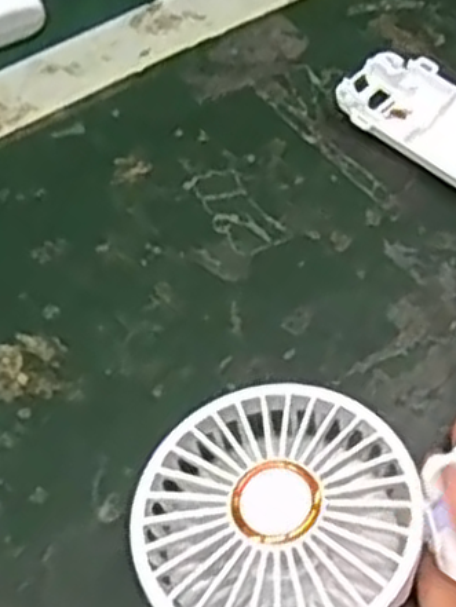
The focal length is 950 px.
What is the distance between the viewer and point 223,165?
0.429 metres

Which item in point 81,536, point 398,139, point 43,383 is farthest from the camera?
point 398,139

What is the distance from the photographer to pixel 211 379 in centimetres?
36.7

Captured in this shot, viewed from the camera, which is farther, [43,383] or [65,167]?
[65,167]

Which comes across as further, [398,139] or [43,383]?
[398,139]

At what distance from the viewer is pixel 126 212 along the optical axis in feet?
1.371

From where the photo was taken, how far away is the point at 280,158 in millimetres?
430

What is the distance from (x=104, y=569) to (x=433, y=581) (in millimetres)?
110

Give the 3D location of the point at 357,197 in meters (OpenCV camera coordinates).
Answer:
(0.058, -0.047, 0.415)

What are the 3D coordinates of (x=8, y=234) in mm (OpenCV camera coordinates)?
(-91, -30, 412)

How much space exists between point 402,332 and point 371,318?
14 mm

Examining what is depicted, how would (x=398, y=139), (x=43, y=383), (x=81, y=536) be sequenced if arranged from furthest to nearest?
(x=398, y=139)
(x=43, y=383)
(x=81, y=536)

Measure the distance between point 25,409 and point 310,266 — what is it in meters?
0.125

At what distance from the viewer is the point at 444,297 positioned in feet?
1.247

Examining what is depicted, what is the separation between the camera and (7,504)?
0.345 meters

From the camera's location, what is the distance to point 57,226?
0.415 m

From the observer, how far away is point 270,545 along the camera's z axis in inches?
11.04

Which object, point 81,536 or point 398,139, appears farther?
point 398,139

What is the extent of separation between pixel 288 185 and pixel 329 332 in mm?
80

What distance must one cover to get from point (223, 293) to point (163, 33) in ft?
0.532

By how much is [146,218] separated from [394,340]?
12.2 cm

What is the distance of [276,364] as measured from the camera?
36.7 centimetres

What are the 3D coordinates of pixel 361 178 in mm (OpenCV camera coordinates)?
(60, -57, 422)
